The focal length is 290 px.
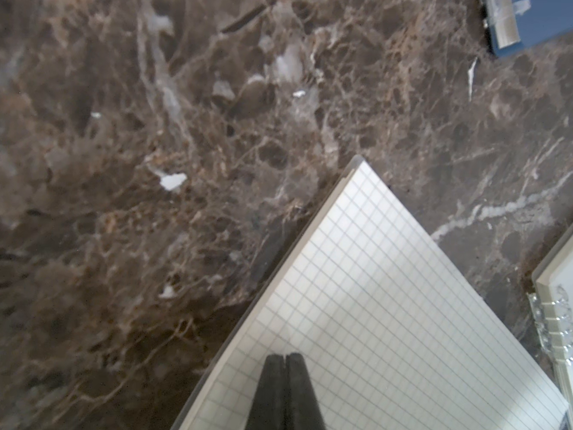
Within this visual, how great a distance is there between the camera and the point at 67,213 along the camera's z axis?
2.98 inches

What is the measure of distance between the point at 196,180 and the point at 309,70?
53 millimetres

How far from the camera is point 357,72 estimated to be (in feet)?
0.352

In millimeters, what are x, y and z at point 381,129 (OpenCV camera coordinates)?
(37, -32, 114)

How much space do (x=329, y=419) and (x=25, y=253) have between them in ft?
0.363

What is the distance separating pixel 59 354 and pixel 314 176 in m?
0.090

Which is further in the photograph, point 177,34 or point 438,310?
point 438,310

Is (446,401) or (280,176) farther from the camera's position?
(446,401)

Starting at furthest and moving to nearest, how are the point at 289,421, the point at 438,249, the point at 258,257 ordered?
the point at 438,249 → the point at 258,257 → the point at 289,421

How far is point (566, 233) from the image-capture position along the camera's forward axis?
0.567 ft

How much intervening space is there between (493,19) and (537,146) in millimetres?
71

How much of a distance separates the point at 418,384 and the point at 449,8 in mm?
152

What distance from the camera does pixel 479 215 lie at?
0.142m

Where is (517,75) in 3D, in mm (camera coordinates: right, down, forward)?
(116, -66, 145)

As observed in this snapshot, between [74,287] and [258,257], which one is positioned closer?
[74,287]

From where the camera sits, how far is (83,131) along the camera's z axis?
7.5 centimetres

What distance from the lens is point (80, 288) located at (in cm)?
7.9

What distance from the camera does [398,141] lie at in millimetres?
118

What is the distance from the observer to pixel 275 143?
97 mm

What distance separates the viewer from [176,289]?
3.50 inches

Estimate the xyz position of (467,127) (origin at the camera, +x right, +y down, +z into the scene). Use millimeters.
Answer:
(83, -38, 134)

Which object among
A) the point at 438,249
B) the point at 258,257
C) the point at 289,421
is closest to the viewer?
the point at 289,421
